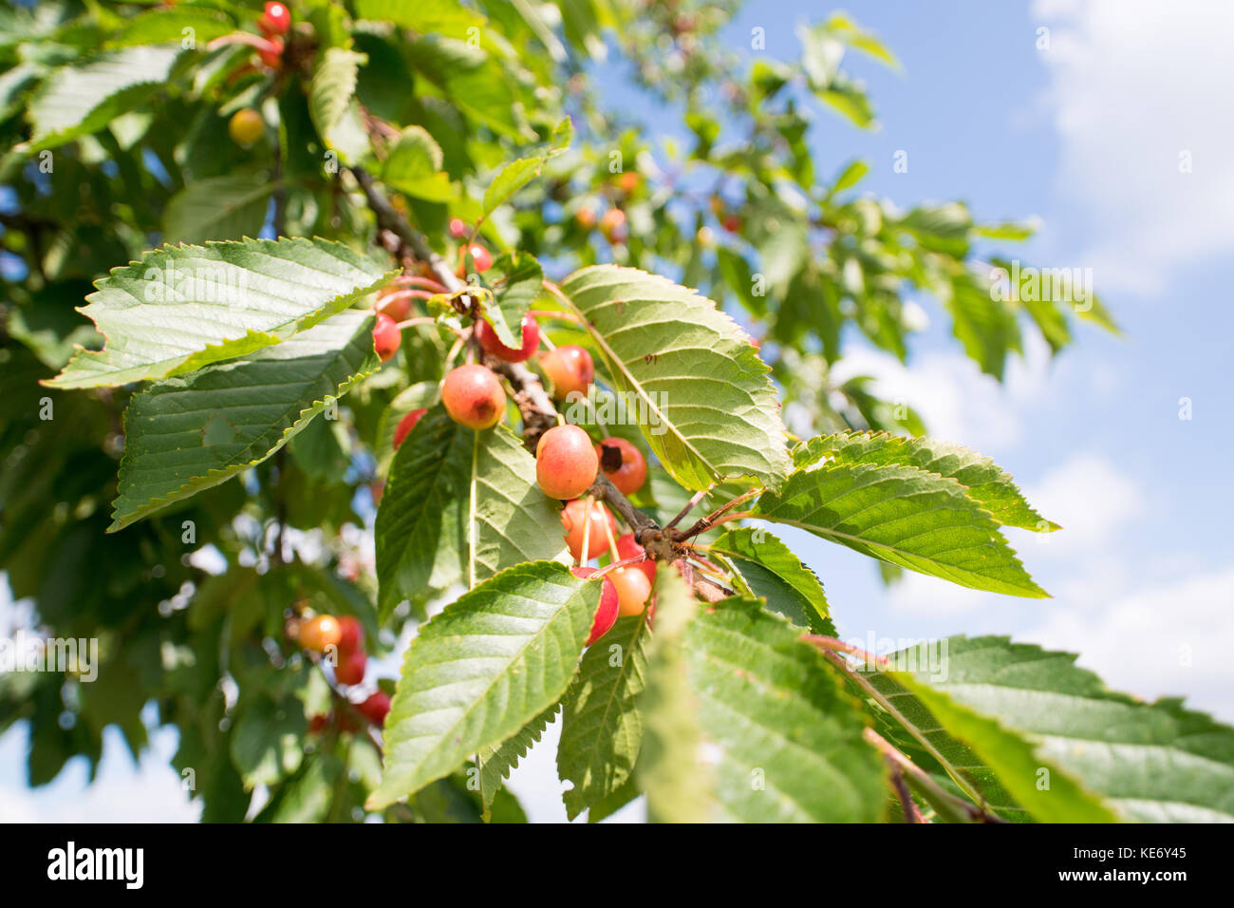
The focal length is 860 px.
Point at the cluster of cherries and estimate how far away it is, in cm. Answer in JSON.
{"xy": [551, 454], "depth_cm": 24.2}
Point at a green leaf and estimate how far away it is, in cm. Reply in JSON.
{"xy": [214, 305], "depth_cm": 24.7}
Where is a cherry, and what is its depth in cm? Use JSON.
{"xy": [605, 604], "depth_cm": 22.6}
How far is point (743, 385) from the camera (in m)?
0.246
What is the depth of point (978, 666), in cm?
19.8
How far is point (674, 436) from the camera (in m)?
0.256
